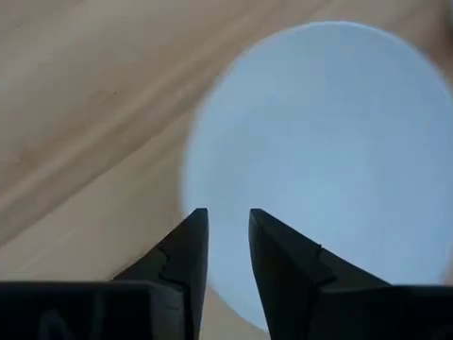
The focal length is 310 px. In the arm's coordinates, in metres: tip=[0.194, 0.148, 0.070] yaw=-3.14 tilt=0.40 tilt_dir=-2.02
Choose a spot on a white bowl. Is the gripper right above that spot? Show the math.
White bowl: pixel (330, 145)
Going straight down, the gripper lands at: (198, 204)
Offset right in the picture: about 0.090 m
Offset up in the picture: about 0.038 m
Picture right, in the arm's axes = (cos(yaw), sin(yaw)) = (cos(-3.14), sin(-3.14)) = (-1.000, -0.002)
Picture up, in the arm's axes = (-sin(yaw), cos(yaw)) = (0.002, -1.000)
Move = offset right * picture right + offset up * picture up = 0.090 * (-1.000, -0.002) + 0.038 * (0.002, -1.000) = (-0.090, -0.038) m
Goal = tip + move = (0.194, 0.148) + (-0.090, -0.038) = (0.104, 0.110) m
Length of the move = sqrt((-0.090)^2 + (-0.038)^2) = 0.098 m
Lined up (within 0.02 m)? 0.098 >= 0.02, so no
